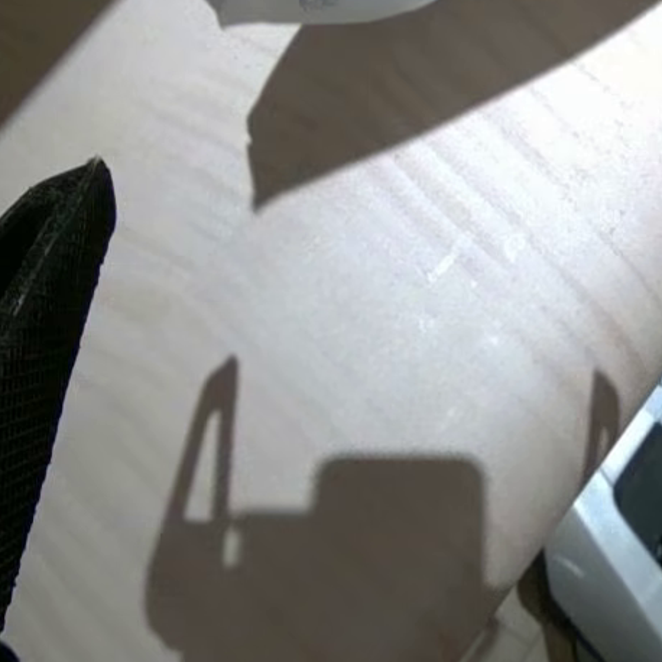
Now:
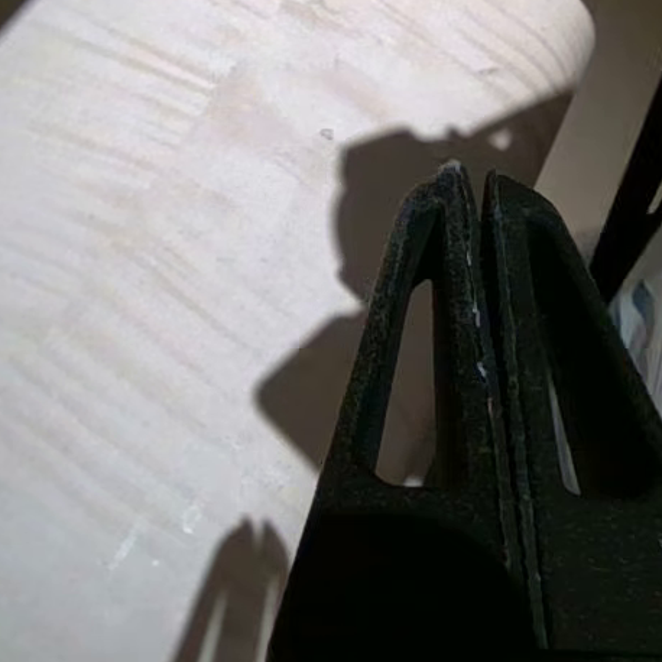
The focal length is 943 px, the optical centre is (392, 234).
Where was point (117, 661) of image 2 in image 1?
[426, 367]
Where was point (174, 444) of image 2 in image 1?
[505, 170]
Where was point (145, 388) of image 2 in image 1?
[482, 109]
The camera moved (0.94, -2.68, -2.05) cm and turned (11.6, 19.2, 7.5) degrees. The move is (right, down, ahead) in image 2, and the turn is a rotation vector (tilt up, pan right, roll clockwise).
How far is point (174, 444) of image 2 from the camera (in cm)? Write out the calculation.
Match in image 1: (505, 170)
Lens distortion: small
With the camera's turn undone = (505, 170) rotated by (-11.6, -19.2, -7.5) degrees = (188, 370)
Shift in y = 370 - 444 = -74 px
Pixels from centre = 370 - 234 = 136 px
Depth = (focal length × move down - pixels from centre × move ahead) / shift = (943 × (-2.68) - 136 × (-2.05)) / (-74) = (-2527.24 - (-278.8)) / (-74) = -2248.44 / (-74) = 30.4 cm
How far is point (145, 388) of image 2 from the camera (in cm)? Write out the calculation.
Match in image 1: (482, 109)
Lens distortion: small
With the camera's turn undone = (482, 109) rotated by (-11.6, -19.2, -7.5) degrees = (157, 312)
Shift in y = 312 - 388 = -76 px
Pixels from centre = 312 - 234 = 78 px
Depth = (focal length × move down - pixels from centre × move ahead) / shift = (943 × (-2.68) - 78 × (-2.05)) / (-76) = (-2527.24 - (-159.9)) / (-76) = -2367.34 / (-76) = 31.1 cm
